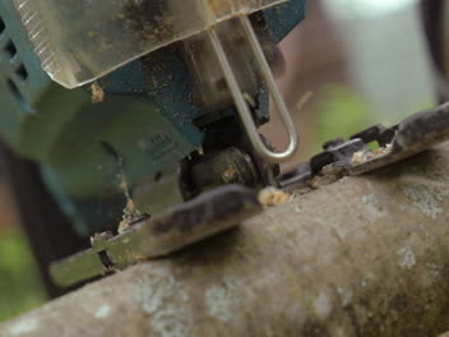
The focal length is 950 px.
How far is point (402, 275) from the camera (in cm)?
21.1
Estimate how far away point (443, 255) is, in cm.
21.5
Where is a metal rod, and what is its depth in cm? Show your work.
Location: (244, 104)
Opposite edges: (213, 28), (282, 161)
Apparent size = √((282 − 213)² + (161 − 28)²) = 150 px
Real size ≈ 3.6 cm
Depth = focal length × real size ÷ apparent size = 950 × 3.6 ÷ 150 = 22.8 cm
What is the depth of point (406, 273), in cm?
21.1
